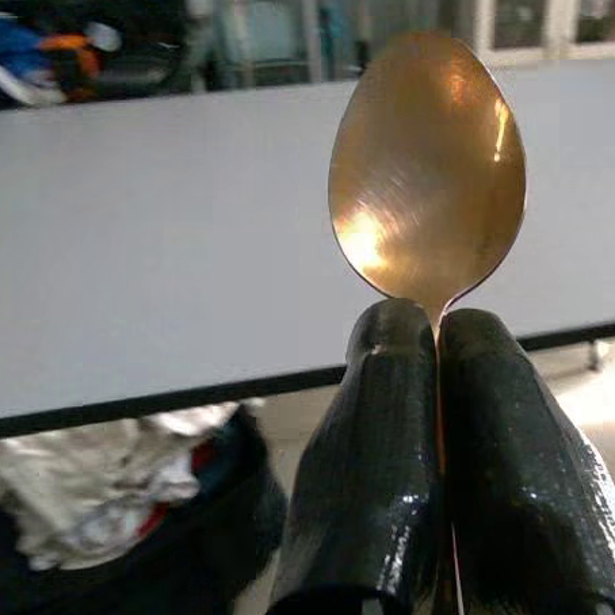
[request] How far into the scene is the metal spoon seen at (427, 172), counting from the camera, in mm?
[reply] Around 119 mm.
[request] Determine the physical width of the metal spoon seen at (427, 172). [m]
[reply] Approximately 0.046 m.
